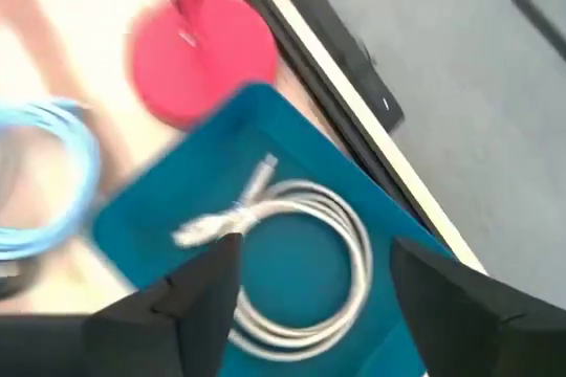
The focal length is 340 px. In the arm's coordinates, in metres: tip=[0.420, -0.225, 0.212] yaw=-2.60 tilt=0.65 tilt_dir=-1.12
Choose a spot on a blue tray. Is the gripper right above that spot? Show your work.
Blue tray: at (297, 261)
Where the gripper would land: (280, 275)
Offset right in the picture ≈ 0.016 m
Offset up in the picture ≈ 0.013 m
Picture right, in the arm's axes = (cos(yaw), sin(yaw)) = (cos(-2.60), sin(-2.60)) = (-0.857, -0.516)
Picture up, in the arm's axes = (-sin(yaw), cos(yaw)) = (0.516, -0.857)
Move = offset right * picture right + offset up * picture up = 0.016 * (-0.857, -0.516) + 0.013 * (0.516, -0.857) = (-0.007, -0.019) m
Target = tip + move = (0.420, -0.225) + (-0.007, -0.019) = (0.413, -0.244) m
Distance to move = sqrt((-0.007)^2 + (-0.019)^2) = 0.02025 m
Lined up (within 0.02 m)? 0.02025 >= 0.02, so no
